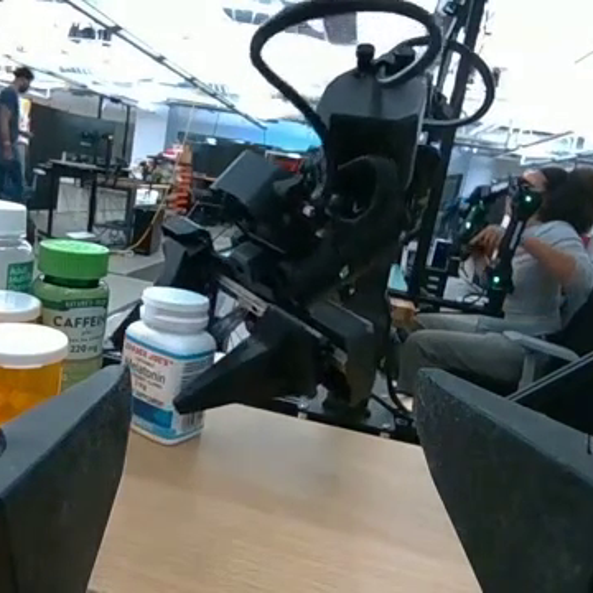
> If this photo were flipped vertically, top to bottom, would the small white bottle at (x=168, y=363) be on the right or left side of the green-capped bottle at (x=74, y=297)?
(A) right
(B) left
A
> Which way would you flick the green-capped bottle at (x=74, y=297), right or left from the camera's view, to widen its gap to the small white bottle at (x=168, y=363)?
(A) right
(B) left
B
